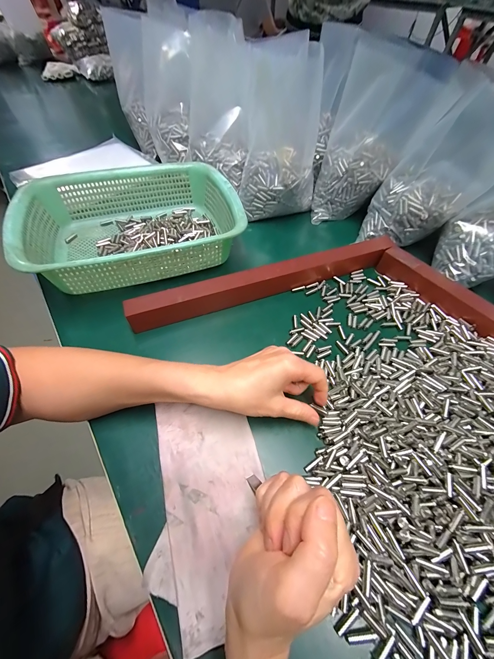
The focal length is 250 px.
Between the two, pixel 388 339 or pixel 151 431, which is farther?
pixel 388 339

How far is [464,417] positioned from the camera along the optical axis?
26.4 cm

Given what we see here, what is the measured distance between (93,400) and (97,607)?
0.982ft

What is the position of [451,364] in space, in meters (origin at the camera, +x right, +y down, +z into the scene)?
(0.241, 0.041, 0.300)

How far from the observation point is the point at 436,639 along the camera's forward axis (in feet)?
0.58

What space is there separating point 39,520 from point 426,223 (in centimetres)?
66.8

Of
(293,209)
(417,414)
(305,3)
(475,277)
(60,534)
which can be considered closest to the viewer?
(417,414)

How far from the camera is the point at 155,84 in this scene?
0.53m

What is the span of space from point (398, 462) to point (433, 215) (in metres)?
0.34

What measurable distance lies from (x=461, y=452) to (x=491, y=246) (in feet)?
0.89

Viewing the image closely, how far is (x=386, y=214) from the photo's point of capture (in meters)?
0.40

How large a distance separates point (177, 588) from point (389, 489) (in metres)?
0.19

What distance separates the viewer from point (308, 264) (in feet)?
1.18

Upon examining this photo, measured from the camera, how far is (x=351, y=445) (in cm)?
24.6

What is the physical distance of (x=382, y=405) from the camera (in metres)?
0.27

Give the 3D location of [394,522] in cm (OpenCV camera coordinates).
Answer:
(12.4, 16.2, 21.4)

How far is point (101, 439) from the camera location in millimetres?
257

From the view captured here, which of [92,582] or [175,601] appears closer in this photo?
[175,601]

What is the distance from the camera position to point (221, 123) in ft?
1.42

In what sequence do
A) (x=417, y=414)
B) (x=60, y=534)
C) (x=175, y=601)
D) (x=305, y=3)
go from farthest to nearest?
(x=305, y=3), (x=60, y=534), (x=417, y=414), (x=175, y=601)

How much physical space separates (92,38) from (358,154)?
1263 mm

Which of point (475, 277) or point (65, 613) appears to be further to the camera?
point (475, 277)

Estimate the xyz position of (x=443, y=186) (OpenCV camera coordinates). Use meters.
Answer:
(0.293, -0.213, 0.380)
